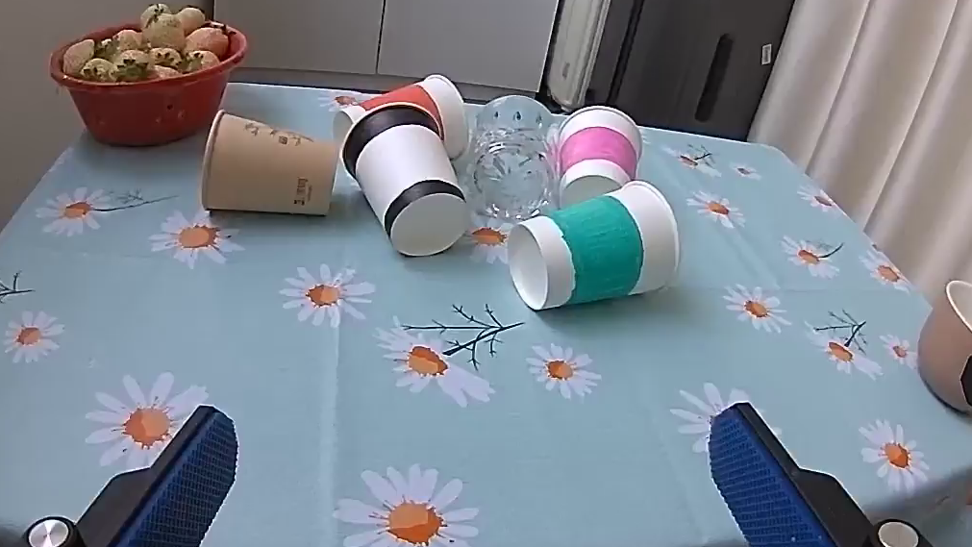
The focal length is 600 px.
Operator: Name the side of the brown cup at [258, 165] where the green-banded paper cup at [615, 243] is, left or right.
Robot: right
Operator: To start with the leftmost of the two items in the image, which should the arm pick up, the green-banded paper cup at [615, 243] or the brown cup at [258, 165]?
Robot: the brown cup
